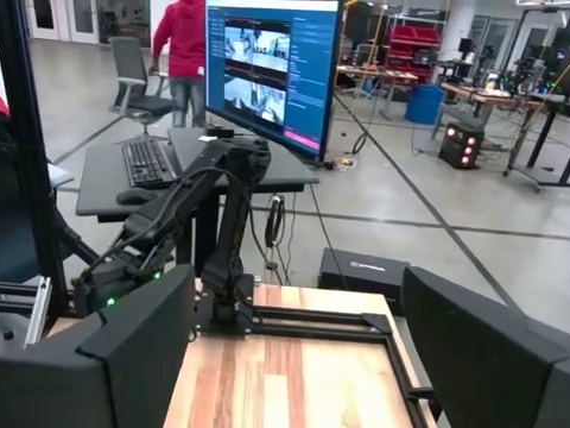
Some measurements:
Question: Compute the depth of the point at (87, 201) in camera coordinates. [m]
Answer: It's roughly 1.136 m from the lens.

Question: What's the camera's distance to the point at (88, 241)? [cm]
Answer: It's about 249.6 cm away.

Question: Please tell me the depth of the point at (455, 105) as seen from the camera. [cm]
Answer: Depth: 604.3 cm.

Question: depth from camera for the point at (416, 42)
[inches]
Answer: 233.6 in from the camera.

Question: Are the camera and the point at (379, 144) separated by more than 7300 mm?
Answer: No.

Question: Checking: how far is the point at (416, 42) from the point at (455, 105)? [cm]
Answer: It comes to 112.7 cm.

